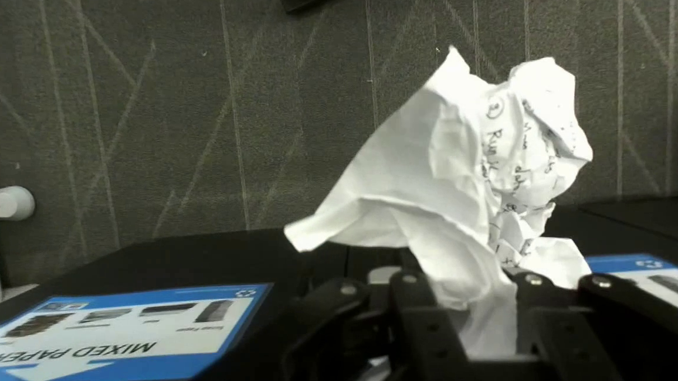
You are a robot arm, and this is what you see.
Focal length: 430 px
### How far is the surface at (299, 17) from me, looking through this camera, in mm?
Estimated at 936 mm.

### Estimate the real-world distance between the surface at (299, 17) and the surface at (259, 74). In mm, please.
It's about 149 mm.

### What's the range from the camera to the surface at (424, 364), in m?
The surface at (424, 364) sits about 0.083 m away.

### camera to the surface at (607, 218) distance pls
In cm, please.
The depth is 76.2 cm.

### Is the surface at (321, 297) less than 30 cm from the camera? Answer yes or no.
yes

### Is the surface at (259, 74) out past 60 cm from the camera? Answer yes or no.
yes

